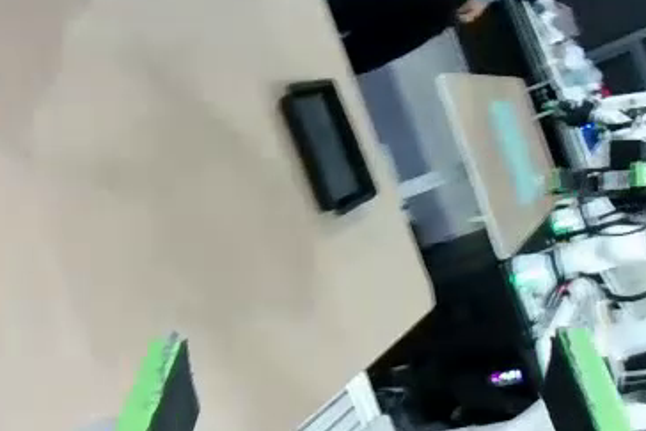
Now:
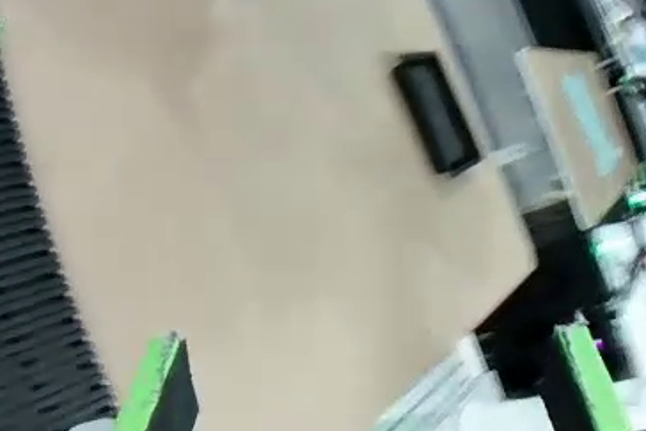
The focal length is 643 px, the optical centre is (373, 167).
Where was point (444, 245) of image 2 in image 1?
[328, 287]
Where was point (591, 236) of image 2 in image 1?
[510, 266]
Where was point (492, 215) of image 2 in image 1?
[388, 252]
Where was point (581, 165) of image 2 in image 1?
[500, 194]
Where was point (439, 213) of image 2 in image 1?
[324, 253]
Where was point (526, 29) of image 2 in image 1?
[460, 47]
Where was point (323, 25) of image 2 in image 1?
[201, 53]
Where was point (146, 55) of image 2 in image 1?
out of view
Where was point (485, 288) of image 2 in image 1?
[375, 331]
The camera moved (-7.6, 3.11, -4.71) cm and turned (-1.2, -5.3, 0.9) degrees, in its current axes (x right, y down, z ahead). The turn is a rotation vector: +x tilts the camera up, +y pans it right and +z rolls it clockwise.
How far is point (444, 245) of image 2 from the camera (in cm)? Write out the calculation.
Match in image 1: (328, 287)
Lens distortion: small
Without the rotation = (328, 287) rotated by (1.2, 5.3, -0.9) degrees = (389, 273)
Disparity in x = 389 - 444 = -55 px
Pixels from centre = 389 - 373 = 16 px
Depth = (focal length * move right - pixels from centre * move ahead) / disparity = (643 * (-7.6) - 16 * (-4.71)) / (-55) = (-4886.8 - (-75.36)) / (-55) = -4811.44 / (-55) = 87.5 cm
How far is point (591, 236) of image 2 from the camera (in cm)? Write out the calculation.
Match in image 1: (510, 266)
Lens distortion: too large to triangulate
Depth by eye: about 188.1 cm
